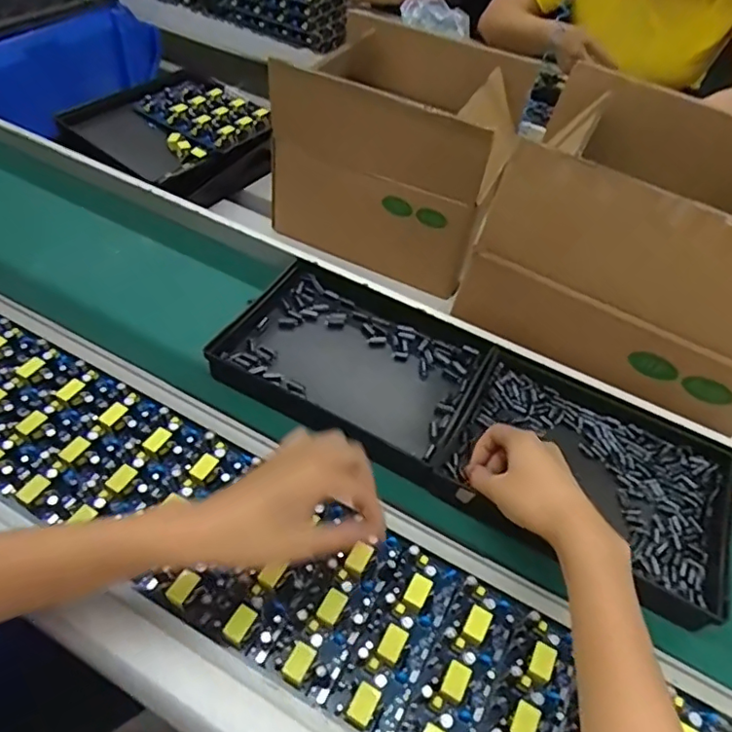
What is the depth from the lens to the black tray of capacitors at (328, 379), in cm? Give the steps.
Opposite edges: (227, 325), (451, 437)
Physical size parallel to the image plane ≈ 23.9 cm
Size in pixels = √((451 − 227)² + (437 − 325)²) = 250 px
Focal length ≈ 560 px
Depth = focal length × physical size ÷ size in pixels = 560 × 23.9 ÷ 250 = 53.5 cm
